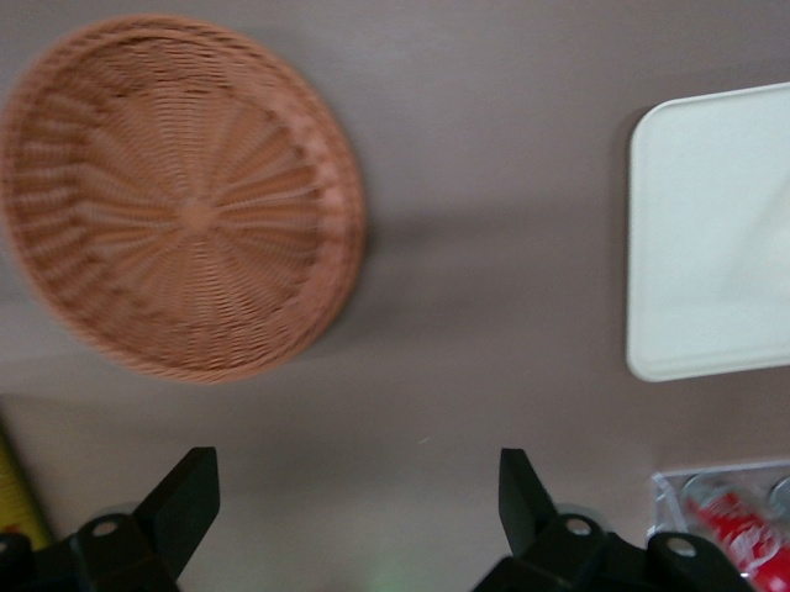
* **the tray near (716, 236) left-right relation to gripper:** Right.
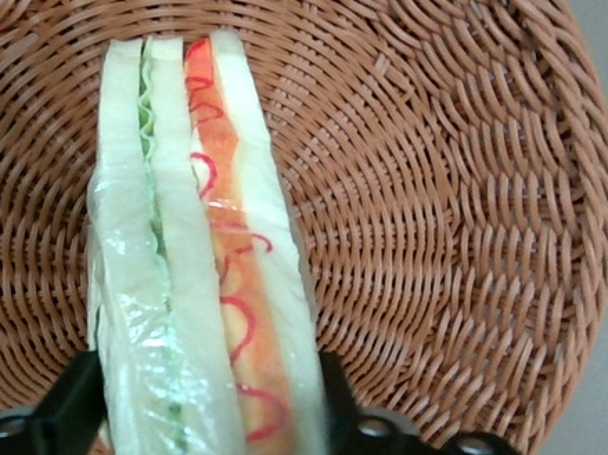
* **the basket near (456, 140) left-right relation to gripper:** Right.
